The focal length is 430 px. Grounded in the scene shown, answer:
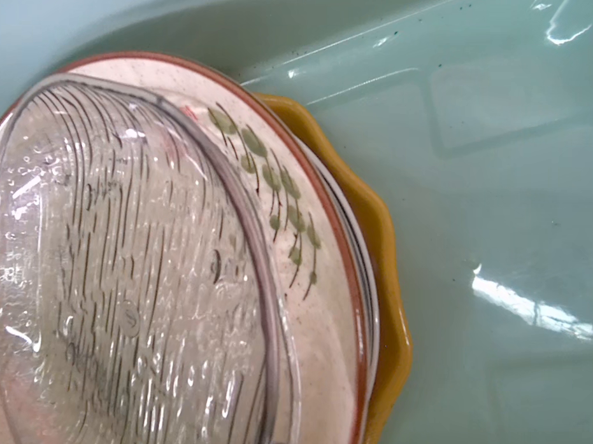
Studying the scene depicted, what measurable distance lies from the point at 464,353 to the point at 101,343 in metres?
0.146

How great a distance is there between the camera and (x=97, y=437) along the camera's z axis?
0.151 m

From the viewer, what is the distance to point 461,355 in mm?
189

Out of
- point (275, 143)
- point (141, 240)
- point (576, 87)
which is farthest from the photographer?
point (576, 87)

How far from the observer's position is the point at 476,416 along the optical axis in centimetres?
18.8

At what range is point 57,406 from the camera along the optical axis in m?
0.156

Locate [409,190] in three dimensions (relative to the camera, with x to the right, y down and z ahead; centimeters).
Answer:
(4.6, -1.2, 19.1)

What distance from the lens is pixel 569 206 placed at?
180 mm

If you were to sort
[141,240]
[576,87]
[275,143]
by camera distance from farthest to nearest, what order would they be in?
[576,87]
[141,240]
[275,143]

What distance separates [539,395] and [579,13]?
0.137 meters

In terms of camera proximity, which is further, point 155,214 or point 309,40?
point 309,40

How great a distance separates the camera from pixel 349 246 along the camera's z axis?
0.388 feet

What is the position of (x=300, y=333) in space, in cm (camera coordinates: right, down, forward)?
(0.0, 3.0, 12.2)

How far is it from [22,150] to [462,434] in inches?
8.16

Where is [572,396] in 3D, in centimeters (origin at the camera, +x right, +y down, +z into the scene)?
(10.3, 6.3, 18.1)

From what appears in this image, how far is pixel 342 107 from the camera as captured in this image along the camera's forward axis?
0.196 meters

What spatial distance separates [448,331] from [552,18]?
120 millimetres

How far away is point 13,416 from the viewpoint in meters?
0.158

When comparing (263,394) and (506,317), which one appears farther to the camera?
(506,317)

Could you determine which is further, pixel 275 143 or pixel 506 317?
pixel 506 317

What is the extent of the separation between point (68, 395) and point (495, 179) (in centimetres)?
18.7

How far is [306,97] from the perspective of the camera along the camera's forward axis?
0.654 ft

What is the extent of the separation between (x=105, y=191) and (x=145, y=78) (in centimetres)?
4.0
